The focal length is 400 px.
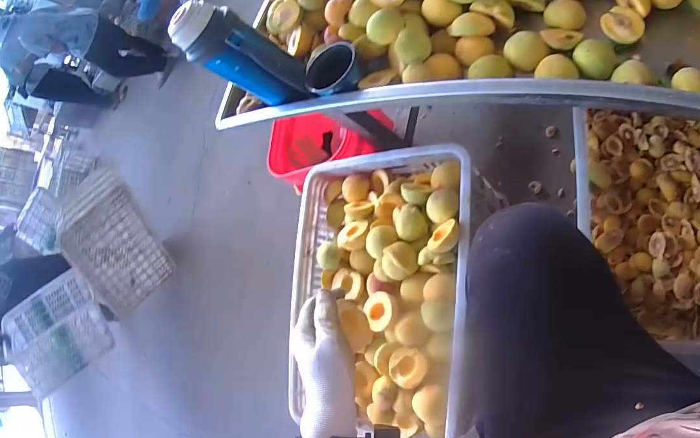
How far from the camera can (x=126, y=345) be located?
1.561 metres

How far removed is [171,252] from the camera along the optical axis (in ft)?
5.342

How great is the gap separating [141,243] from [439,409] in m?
1.310

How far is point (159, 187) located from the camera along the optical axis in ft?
6.392

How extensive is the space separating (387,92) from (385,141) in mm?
330

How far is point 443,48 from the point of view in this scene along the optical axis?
54.5 centimetres

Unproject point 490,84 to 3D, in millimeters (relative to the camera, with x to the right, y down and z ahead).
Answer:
(158, -167, 436)

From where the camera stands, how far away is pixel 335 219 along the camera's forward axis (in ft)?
2.684

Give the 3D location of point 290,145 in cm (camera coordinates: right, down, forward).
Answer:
(-15.3, -18.5, 98.1)

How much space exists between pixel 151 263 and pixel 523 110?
144.4 centimetres

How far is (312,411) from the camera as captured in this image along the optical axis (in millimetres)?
373

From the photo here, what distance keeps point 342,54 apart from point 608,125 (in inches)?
17.59

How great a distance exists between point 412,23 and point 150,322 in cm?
149.9

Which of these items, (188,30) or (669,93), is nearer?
(669,93)

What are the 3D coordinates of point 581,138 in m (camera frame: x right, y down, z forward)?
(0.338, -0.137, 0.518)

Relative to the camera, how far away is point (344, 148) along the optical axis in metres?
0.827

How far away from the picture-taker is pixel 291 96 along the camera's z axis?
0.644 m

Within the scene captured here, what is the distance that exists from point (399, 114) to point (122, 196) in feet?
3.417

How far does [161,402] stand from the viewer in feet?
4.833
